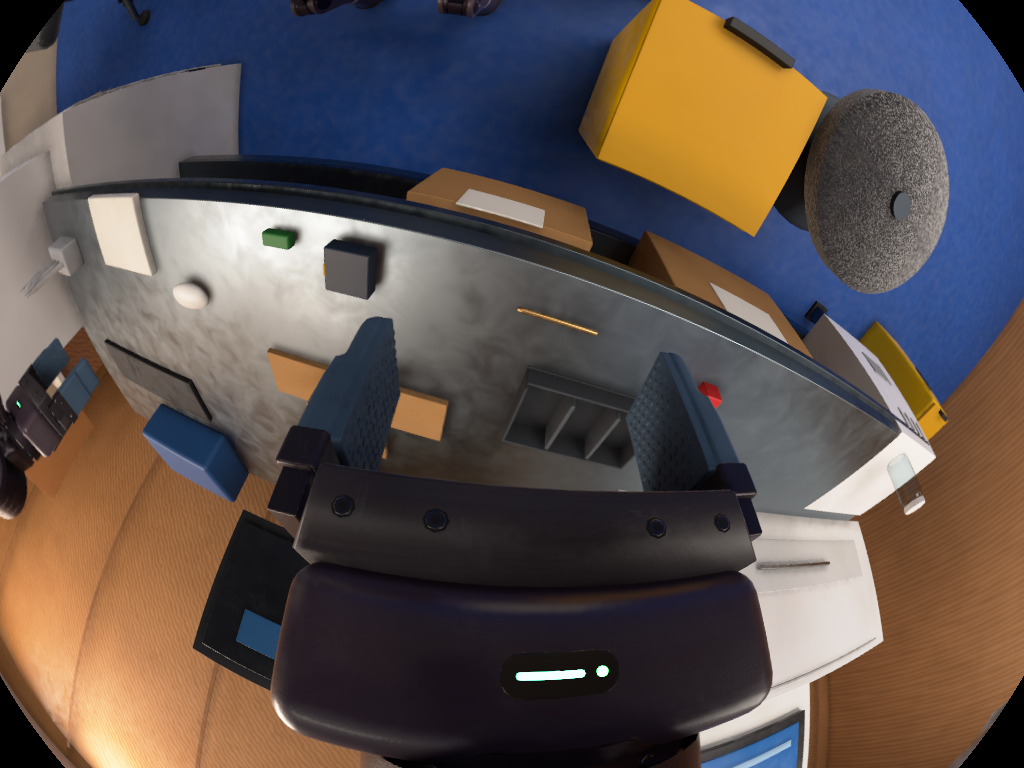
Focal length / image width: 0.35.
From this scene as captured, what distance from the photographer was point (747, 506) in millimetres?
77

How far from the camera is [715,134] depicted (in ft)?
1.294

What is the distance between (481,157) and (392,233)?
30.83 inches

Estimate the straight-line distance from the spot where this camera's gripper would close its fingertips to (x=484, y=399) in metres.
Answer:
0.394

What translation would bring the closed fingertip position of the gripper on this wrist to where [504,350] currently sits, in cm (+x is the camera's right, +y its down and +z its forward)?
(-1.4, -3.9, 31.9)

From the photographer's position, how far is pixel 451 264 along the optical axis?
0.370 metres

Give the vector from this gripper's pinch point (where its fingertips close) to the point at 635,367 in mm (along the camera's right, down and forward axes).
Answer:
(156, -18, 312)

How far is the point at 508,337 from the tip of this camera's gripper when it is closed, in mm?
308

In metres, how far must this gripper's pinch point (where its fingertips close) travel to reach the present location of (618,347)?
0.322

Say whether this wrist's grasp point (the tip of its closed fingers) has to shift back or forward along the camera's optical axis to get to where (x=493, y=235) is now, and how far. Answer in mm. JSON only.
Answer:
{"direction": "forward", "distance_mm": 250}

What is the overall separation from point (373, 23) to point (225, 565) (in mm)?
1494

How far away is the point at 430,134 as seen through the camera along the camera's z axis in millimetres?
879

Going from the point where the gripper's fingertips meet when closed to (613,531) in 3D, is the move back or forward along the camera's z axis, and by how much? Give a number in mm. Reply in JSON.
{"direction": "back", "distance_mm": 69}

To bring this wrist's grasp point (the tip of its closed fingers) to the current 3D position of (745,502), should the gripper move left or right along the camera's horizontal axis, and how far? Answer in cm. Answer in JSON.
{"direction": "right", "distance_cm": 5.9}

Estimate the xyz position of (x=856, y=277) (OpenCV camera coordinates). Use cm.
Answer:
(69.1, -21.4, 45.0)

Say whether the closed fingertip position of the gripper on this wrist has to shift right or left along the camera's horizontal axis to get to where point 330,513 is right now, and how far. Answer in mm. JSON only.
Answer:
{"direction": "left", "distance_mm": 38}

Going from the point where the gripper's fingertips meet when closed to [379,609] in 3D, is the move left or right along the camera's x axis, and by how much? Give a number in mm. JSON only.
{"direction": "left", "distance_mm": 25}

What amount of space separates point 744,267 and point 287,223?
1.335 metres

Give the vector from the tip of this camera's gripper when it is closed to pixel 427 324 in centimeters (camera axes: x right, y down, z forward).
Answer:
(-11.1, -7.1, 30.2)

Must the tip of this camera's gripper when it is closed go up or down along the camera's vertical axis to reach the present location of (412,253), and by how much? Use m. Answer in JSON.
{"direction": "up", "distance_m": 0.140}
